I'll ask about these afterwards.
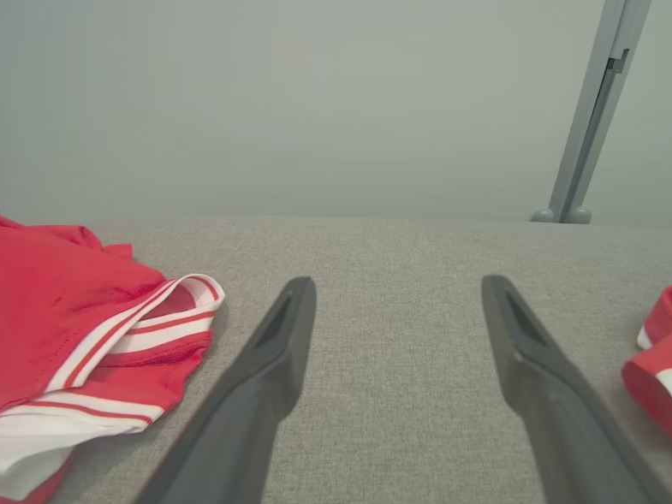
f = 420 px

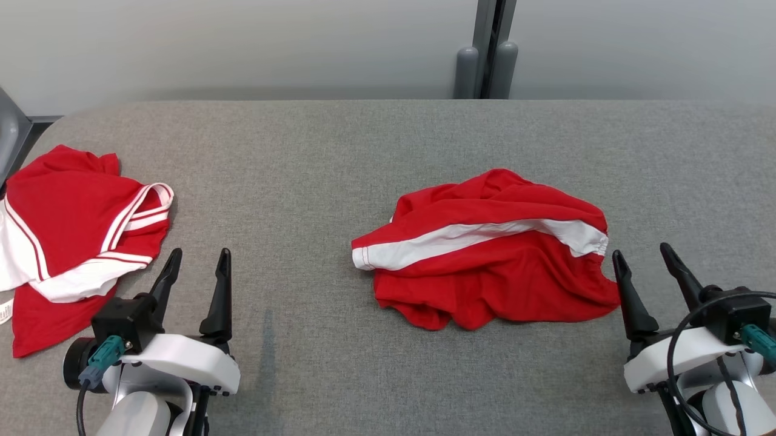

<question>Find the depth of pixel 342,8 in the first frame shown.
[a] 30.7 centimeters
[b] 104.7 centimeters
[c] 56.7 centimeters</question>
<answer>[c] 56.7 centimeters</answer>
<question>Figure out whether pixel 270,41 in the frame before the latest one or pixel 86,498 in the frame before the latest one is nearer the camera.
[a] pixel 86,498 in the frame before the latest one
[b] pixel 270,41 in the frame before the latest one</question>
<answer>[a] pixel 86,498 in the frame before the latest one</answer>
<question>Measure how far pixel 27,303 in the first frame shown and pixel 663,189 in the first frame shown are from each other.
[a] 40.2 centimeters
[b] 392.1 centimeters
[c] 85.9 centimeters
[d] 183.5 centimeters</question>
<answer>[c] 85.9 centimeters</answer>
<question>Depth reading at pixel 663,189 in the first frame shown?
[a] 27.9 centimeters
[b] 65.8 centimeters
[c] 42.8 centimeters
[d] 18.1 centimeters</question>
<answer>[b] 65.8 centimeters</answer>
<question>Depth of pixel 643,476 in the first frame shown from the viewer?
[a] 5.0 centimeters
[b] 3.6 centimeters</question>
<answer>[a] 5.0 centimeters</answer>
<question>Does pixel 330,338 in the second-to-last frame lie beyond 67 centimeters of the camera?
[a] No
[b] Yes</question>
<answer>[a] No</answer>
